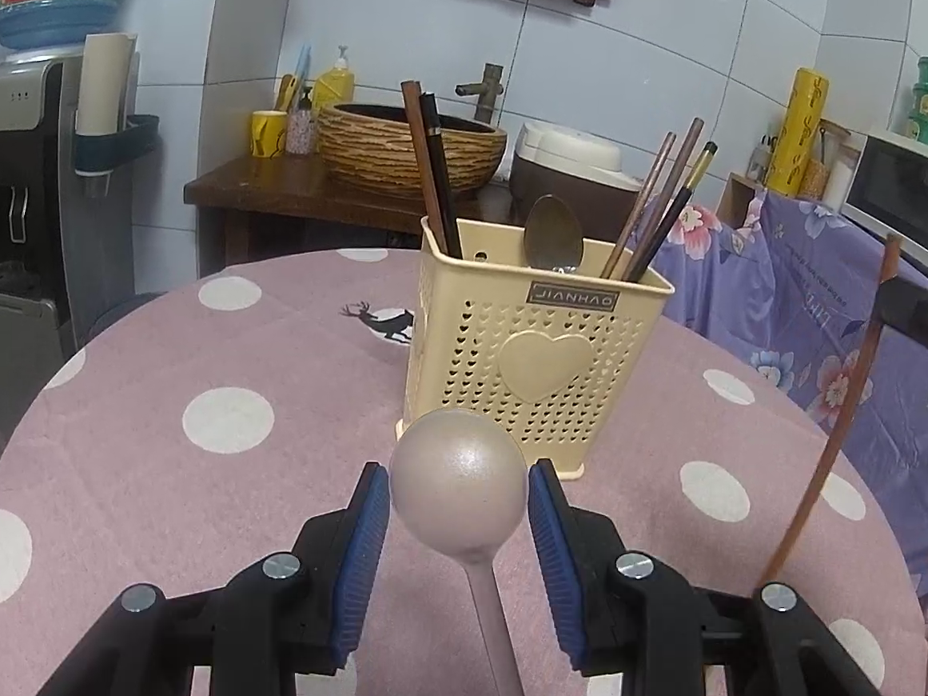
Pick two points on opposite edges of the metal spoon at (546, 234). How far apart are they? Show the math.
Physical span ~ 3.6 cm
Edges: (524, 234), (582, 234)
Span in pixels = 582 - 524 = 58 px
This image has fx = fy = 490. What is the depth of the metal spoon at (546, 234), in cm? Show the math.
Distance from the camera = focal length * physical span / span in pixels = 490 * 3.6 / 58 = 30.4 cm
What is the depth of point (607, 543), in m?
0.086
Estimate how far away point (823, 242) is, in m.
0.836
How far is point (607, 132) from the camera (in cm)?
117.1
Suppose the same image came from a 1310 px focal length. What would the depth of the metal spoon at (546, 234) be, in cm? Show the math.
Distance from the camera = focal length * physical span / span in pixels = 1310 * 3.6 / 58 = 81.3 cm
